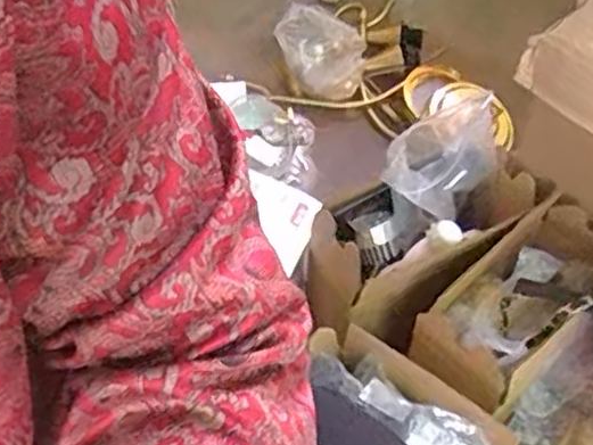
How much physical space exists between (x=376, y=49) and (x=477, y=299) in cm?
51.8

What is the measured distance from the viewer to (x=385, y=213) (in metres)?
0.75

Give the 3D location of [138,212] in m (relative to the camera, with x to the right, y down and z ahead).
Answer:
(-0.047, -0.003, 0.218)

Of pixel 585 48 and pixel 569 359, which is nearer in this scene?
pixel 585 48

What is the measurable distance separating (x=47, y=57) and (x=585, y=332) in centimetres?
60.5

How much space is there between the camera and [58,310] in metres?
0.23

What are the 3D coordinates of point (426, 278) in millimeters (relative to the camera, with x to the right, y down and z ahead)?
(125, 54, 712)

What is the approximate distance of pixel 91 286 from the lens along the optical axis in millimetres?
225

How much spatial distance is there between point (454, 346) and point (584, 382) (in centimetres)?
13.0

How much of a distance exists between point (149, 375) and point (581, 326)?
1.675 ft

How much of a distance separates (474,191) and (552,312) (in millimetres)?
172

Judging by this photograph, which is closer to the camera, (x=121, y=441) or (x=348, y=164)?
(x=121, y=441)

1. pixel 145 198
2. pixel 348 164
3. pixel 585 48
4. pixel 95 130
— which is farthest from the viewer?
pixel 348 164

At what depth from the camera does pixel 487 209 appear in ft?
2.54

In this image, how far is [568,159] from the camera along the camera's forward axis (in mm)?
1051

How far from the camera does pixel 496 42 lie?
1246 mm

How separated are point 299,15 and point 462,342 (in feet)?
1.70

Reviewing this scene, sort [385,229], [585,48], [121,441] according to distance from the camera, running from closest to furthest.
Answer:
[121,441], [585,48], [385,229]

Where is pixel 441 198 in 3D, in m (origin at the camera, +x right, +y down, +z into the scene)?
(0.140, -0.023, 0.718)

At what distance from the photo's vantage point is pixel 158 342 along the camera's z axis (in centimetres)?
25.2

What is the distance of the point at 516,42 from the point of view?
1.24 m

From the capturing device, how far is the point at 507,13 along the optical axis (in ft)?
4.11

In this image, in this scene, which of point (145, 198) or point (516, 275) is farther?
point (516, 275)
